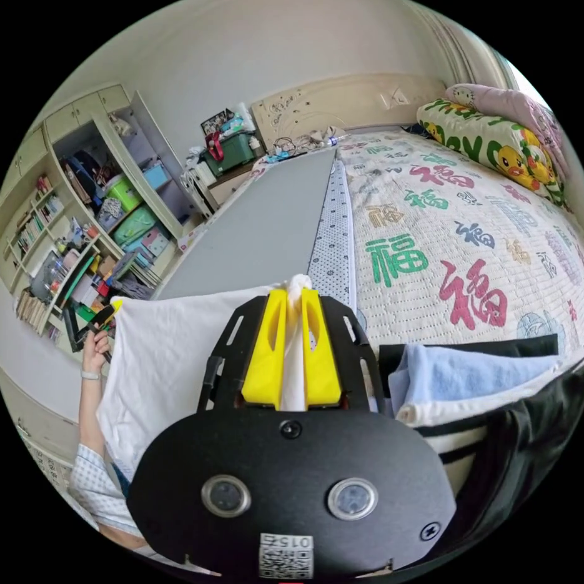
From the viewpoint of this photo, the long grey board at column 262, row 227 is 44.8 centimetres away.
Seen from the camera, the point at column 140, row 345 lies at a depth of 31.5 centimetres.
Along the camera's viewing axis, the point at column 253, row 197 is 67.7 centimetres out.
